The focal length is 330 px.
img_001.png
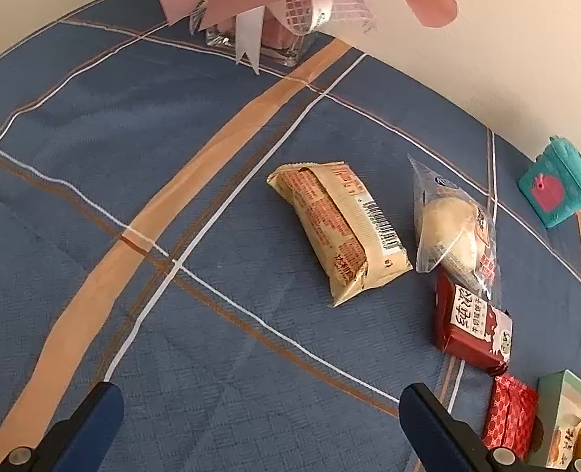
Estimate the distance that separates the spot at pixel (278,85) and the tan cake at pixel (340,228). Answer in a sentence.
I'd say 186 mm.

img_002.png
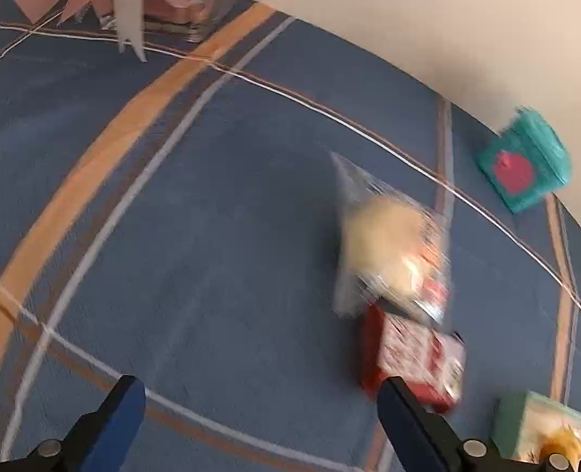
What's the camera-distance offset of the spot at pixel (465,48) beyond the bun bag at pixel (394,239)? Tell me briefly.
By about 128 mm.

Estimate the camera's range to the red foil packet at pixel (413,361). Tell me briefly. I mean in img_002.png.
Somewhere near 164 mm.

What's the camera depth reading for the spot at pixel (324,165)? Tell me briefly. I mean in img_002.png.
227 mm or so.

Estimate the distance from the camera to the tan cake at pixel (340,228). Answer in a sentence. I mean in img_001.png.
I'd say 187 mm.

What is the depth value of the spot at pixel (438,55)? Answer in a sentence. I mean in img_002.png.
The depth is 315 mm.

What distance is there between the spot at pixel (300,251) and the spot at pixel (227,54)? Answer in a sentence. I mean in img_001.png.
The distance is about 245 mm.

